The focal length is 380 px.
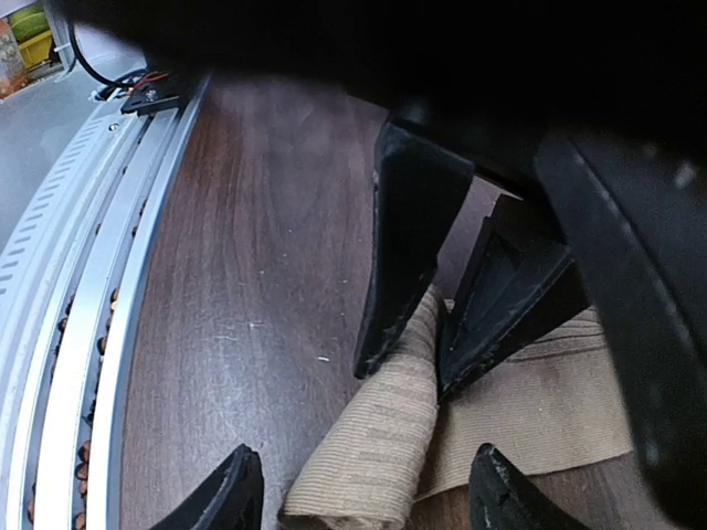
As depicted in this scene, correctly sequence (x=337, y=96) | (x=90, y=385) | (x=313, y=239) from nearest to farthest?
(x=90, y=385) → (x=313, y=239) → (x=337, y=96)

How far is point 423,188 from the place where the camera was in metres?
0.077

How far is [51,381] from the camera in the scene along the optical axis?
0.126m

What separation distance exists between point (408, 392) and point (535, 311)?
4.2cm

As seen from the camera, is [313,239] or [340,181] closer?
[313,239]

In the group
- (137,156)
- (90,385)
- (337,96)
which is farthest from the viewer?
(337,96)

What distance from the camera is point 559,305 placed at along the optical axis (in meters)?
0.086

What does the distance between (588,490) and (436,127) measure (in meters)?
0.132

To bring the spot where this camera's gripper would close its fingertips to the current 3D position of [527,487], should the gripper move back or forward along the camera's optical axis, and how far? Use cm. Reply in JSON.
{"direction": "back", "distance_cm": 2.9}

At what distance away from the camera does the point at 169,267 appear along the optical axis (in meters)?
0.171

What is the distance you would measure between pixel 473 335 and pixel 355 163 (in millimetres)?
144

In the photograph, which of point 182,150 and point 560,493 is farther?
point 182,150

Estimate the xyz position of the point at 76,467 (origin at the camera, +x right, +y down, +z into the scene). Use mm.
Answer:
(-113, 82, 104)

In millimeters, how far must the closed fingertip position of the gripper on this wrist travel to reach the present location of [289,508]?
24

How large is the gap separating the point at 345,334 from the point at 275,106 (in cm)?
20.9

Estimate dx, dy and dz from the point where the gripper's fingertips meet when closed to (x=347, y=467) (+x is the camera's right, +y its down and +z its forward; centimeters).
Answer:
(-0.5, -0.2, -0.6)

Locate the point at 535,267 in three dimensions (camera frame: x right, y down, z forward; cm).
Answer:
(4.5, 0.1, 8.9)

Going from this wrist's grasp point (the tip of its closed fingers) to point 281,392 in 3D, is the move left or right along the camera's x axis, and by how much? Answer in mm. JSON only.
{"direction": "left", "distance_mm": 30}

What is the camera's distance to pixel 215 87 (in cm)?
31.2

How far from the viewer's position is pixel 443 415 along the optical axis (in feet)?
0.402

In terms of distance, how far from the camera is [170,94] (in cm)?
28.4

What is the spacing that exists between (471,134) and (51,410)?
188mm

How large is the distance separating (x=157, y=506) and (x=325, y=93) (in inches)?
11.83

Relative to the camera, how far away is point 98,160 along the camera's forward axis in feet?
0.776

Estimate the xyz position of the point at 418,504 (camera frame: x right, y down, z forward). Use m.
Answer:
(0.019, 0.079, 0.104)

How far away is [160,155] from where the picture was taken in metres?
0.237

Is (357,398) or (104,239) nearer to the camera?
(357,398)
